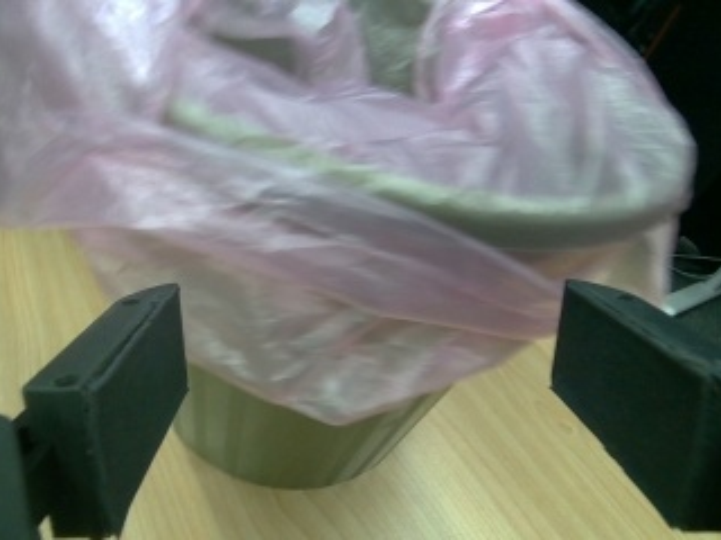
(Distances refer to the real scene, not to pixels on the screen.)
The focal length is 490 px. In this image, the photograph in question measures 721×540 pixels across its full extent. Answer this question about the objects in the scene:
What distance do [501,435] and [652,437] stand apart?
0.249 metres

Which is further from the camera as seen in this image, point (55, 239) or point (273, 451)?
point (55, 239)

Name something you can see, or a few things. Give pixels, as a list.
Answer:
- bag (321, 226)

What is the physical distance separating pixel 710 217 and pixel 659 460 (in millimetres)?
1897

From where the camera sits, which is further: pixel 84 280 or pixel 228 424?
pixel 84 280

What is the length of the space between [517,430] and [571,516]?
53mm

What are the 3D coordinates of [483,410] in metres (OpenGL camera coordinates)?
(0.078, -0.090, -0.319)

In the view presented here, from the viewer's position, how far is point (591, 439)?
0.325m

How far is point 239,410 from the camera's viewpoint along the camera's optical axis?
19.6 cm

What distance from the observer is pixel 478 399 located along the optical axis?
12.79 inches

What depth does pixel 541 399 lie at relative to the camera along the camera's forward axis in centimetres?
34.0

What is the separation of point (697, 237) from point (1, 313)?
2000 millimetres

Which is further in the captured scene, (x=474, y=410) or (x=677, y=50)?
(x=677, y=50)

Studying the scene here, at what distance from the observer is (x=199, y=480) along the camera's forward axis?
0.780ft

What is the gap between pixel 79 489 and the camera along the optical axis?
0.205 ft

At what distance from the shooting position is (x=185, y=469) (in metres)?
0.239

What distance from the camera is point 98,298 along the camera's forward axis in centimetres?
29.3

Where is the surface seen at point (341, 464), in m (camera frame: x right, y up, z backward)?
(-0.010, -0.093, -0.233)
